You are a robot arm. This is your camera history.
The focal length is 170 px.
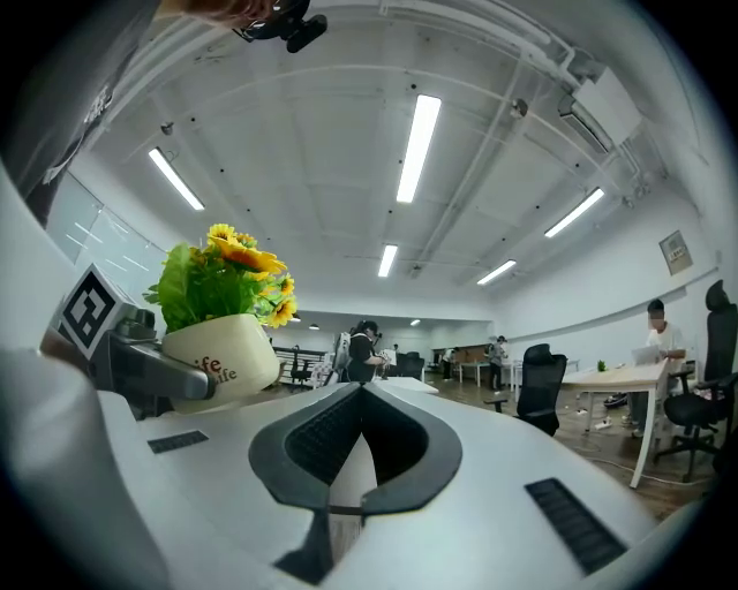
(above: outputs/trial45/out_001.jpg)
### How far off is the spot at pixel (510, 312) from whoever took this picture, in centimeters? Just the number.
420

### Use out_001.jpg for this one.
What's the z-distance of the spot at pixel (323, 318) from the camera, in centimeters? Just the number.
597

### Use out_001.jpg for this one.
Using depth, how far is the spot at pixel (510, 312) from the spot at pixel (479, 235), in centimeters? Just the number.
264

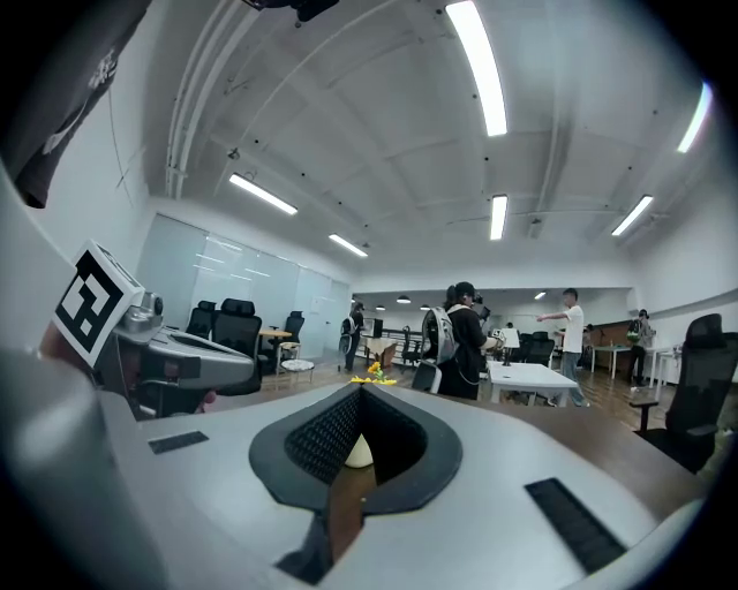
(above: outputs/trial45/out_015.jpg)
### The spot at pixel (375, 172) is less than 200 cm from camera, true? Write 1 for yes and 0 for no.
0

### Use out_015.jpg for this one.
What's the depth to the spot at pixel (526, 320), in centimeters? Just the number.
474

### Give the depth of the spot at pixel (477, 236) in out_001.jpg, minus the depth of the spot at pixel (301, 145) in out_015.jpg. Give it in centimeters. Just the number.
114

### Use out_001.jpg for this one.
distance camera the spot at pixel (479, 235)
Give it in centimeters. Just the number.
325

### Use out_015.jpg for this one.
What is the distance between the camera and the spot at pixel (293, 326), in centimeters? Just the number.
351

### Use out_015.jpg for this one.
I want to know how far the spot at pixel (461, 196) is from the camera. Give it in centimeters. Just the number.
285

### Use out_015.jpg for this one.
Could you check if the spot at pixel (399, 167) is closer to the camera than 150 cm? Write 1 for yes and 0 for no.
0

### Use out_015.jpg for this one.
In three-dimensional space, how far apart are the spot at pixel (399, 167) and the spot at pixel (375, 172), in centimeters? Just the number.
43

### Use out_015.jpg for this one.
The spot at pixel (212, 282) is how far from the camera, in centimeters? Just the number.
253

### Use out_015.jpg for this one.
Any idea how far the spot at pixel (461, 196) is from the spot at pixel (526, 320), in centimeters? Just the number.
492

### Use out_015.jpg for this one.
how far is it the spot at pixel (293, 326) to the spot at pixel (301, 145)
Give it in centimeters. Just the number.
337

